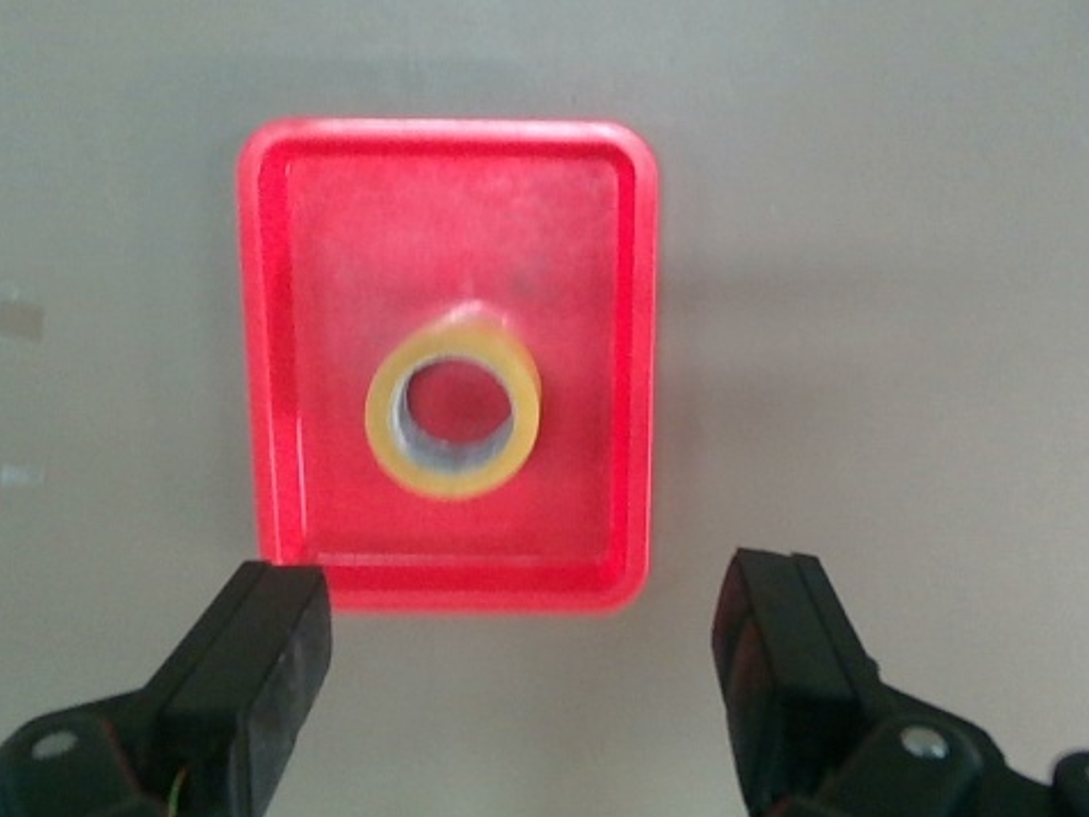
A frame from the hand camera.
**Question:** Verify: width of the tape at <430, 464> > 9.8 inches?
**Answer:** No

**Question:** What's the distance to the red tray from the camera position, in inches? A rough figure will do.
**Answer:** 23

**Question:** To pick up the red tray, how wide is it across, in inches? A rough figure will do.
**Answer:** 10

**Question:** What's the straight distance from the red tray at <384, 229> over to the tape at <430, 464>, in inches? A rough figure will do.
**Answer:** 6

